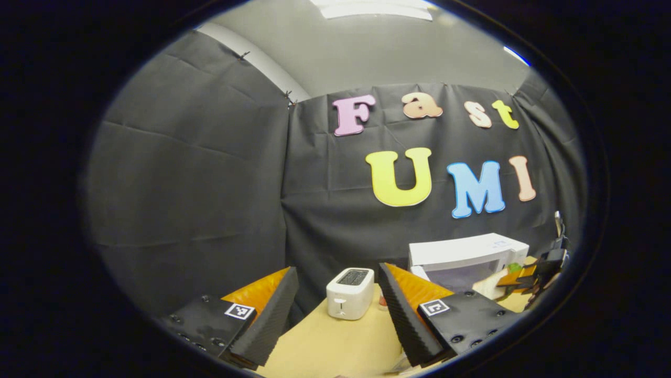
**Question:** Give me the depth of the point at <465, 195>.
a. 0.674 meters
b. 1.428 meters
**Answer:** a. 0.674 meters

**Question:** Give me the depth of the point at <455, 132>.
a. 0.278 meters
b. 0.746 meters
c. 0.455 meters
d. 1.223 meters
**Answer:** b. 0.746 meters

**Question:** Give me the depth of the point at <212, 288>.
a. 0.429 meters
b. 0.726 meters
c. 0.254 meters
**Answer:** a. 0.429 meters

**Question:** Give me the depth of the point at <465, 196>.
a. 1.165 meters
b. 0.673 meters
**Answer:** b. 0.673 meters

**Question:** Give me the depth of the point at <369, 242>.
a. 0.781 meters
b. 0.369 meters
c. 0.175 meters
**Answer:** a. 0.781 meters

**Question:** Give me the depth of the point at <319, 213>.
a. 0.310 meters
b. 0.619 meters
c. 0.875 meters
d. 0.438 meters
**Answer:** c. 0.875 meters

